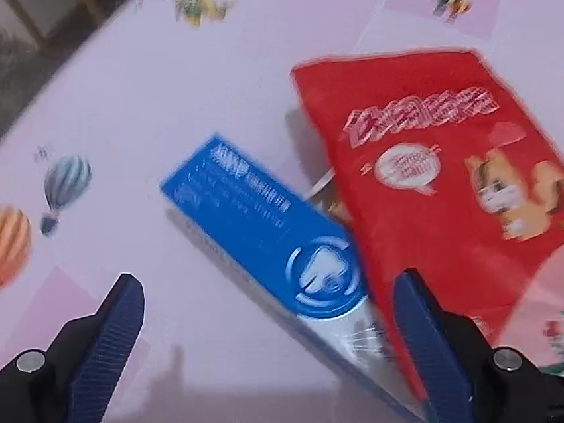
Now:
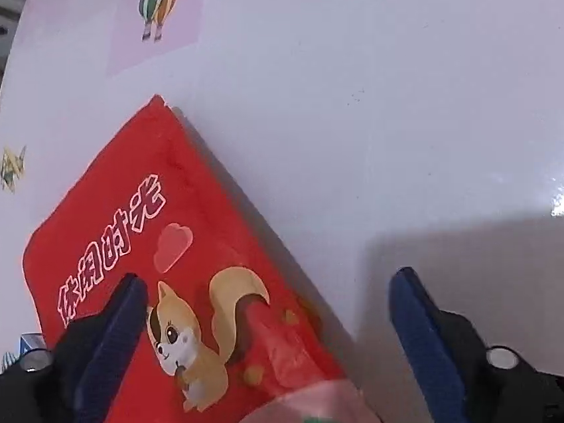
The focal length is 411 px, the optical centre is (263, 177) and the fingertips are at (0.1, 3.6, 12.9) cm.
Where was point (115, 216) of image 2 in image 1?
[444, 94]
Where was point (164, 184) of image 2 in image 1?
[493, 99]
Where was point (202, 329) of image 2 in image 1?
[528, 188]
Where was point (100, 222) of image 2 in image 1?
[422, 90]
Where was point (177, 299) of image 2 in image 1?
[506, 165]
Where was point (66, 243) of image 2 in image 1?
[367, 84]
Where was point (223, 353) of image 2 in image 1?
[546, 206]
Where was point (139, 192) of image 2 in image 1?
[469, 91]
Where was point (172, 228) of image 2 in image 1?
[506, 124]
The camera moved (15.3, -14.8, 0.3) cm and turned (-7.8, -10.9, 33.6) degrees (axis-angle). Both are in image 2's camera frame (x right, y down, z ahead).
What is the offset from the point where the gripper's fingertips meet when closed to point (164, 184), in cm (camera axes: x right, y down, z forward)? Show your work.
In image 1: (493, 99)
Lens distortion: too large to triangulate
Depth by eye: about 16.5 cm
Right of the camera = (x - centre x) * depth / focal length = (164 - 263) * 16.5 / 411 = -4.0 cm
Down from the camera = (y - centre y) * depth / focal length = (184 - 177) * 16.5 / 411 = 0.3 cm
From the fingertips = (right, down, depth) - fingertips = (-4.0, 0.3, 16.5) - (0.1, 3.6, 12.9) = (-4.1, -3.3, 3.6) cm
Is that point where the fingertips would close? no
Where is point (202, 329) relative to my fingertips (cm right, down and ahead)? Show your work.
In image 1: (528, 188)
Lens distortion: too large to triangulate
Depth by eye: about 13.4 cm
Right of the camera: about -2.1 cm
Down from the camera: about 5.2 cm
From the fingertips = (right, down, depth) - fingertips = (-2.1, 5.2, 13.4) - (0.1, 3.6, 12.9) = (-2.2, 1.6, 0.5) cm
Is that point where the fingertips would close? maybe
